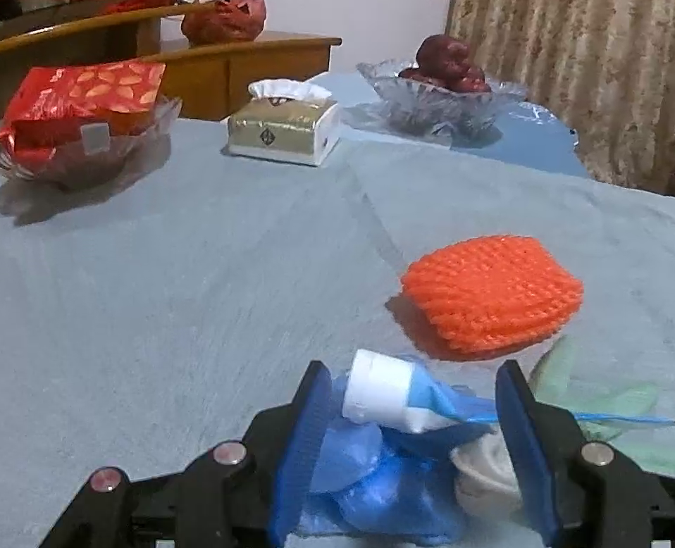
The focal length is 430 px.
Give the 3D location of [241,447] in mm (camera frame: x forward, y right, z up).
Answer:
(81, -20, -34)

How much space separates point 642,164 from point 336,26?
5.479 feet

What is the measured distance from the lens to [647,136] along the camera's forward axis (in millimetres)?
1671

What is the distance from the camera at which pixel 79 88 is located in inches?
16.41

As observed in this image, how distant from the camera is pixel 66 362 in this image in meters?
0.23

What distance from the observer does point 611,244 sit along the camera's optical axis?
36.0 cm

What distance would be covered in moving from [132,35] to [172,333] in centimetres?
102.8

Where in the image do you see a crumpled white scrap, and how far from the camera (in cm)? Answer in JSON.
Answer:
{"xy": [485, 472], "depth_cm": 12.8}

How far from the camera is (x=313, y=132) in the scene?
1.523ft

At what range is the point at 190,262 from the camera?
32.2 centimetres

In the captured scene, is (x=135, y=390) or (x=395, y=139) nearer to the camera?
(x=135, y=390)

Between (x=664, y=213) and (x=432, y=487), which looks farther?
(x=664, y=213)

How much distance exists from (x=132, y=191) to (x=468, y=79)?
1.610 feet

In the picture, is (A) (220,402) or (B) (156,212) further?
(B) (156,212)

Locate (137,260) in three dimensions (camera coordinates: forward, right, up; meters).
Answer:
(0.323, -0.162, 0.010)

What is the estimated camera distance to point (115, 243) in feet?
1.13

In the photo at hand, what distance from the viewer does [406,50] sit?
7.075 ft

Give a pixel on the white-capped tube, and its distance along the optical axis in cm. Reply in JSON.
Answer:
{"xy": [394, 401], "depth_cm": 14.7}

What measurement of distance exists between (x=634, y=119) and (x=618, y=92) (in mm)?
161
